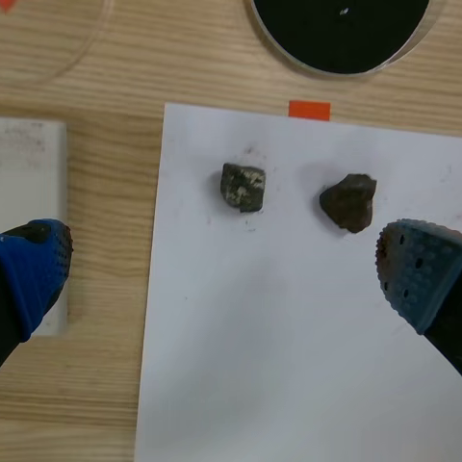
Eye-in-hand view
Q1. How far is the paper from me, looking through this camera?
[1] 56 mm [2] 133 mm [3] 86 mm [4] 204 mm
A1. [4] 204 mm

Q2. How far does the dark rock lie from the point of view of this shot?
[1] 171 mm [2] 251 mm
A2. [1] 171 mm

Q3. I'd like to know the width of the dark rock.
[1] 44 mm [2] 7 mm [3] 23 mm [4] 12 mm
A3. [3] 23 mm

